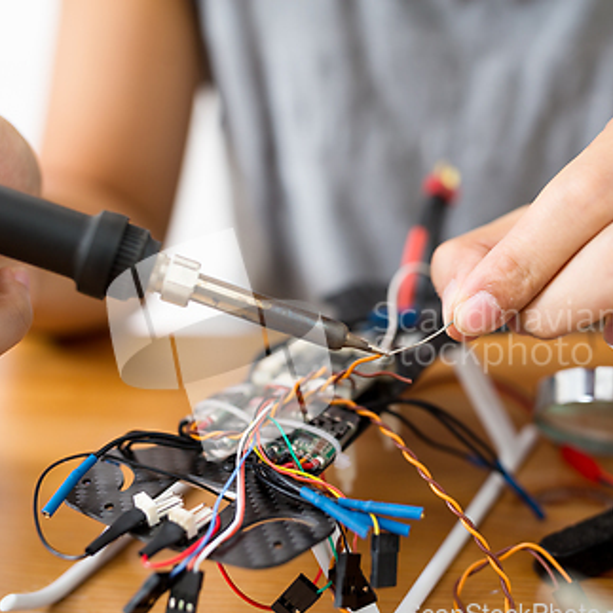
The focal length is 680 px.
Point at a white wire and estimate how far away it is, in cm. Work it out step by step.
Location: (238, 492)
Opposite edges: (198, 568), (266, 407)
Span in the image = sqrt((266 - 198)**2 + (568 - 407)**2) = 175 px
True span ~ 5.0 cm
Distance from the camera = focal length * true span / span in the image = 680 * 5.0 / 175 = 19.4 cm
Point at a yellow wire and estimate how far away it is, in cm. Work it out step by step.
Location: (300, 473)
Opposite edges: (255, 450), (342, 494)
Span in the image = sqrt((342 - 255)**2 + (494 - 450)**2) = 97 px
True span ~ 3.0 cm
Distance from the camera = focal length * true span / span in the image = 680 * 3.0 / 97 = 21.0 cm
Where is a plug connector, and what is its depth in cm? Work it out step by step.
Location: (384, 509)
Opposite edges: (338, 501), (422, 515)
Span in the image = sqrt((422 - 338)**2 + (515 - 501)**2) = 85 px
True span ~ 2.4 cm
Distance from the camera = focal length * true span / span in the image = 680 * 2.4 / 85 = 19.2 cm
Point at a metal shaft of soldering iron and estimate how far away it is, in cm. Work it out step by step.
Location: (276, 315)
Opposite edges: (196, 287), (382, 352)
Span in the image = sqrt((382 - 196)**2 + (352 - 287)**2) = 197 px
True span ~ 6.2 cm
Distance from the camera = focal length * true span / span in the image = 680 * 6.2 / 197 = 21.4 cm
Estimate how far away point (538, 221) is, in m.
0.217
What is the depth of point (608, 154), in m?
0.213
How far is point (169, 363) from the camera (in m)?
0.235
